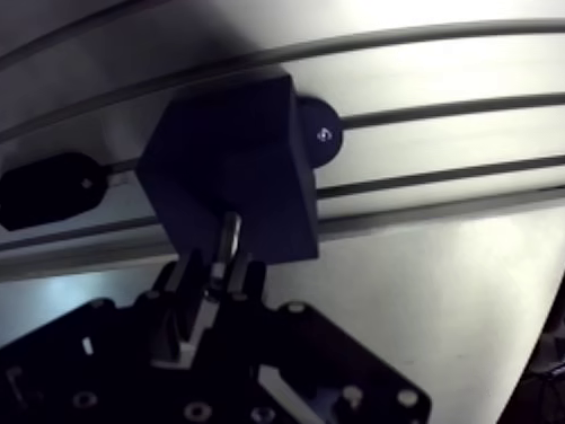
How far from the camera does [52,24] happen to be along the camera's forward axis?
0.209 metres

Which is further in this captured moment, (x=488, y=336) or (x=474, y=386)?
(x=474, y=386)

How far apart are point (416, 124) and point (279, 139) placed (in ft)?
0.347

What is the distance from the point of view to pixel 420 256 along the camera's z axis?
0.310 meters

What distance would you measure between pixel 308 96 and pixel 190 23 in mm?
79

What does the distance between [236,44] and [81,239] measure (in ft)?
0.679

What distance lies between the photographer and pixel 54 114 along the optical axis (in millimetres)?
257

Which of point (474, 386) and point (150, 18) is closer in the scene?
point (150, 18)

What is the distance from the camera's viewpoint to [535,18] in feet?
0.642

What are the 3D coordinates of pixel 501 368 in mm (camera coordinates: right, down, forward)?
(248, 177, 423)

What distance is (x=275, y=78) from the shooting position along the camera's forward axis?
232mm

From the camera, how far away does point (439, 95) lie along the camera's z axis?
0.770ft

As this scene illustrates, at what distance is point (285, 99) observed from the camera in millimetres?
211

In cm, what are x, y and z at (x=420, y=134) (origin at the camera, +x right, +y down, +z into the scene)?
(8.4, -4.8, 25.4)

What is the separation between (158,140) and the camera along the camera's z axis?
21.2 cm

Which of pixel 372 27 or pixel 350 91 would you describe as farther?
pixel 350 91

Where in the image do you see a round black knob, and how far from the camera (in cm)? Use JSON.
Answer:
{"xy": [316, 133], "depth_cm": 23.8}

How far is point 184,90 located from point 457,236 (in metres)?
0.211
